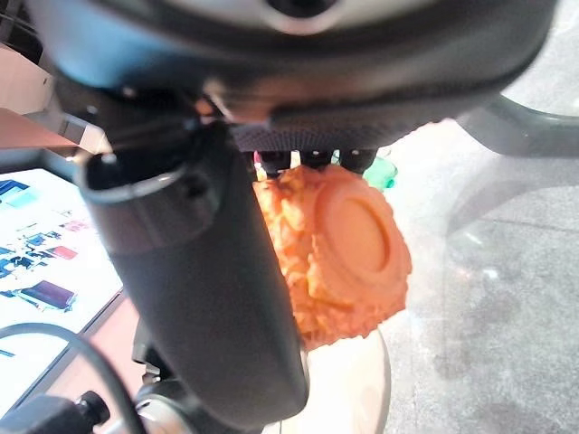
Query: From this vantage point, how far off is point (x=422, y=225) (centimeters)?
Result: 73.5 centimeters
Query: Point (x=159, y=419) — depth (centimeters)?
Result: 16.2 centimeters
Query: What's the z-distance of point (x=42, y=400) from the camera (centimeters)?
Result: 13.2 centimeters
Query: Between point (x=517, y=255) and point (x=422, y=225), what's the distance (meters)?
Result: 0.252 meters
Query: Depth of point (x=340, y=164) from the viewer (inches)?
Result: 4.8 inches
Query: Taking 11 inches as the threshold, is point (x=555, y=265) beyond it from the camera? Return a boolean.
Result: True
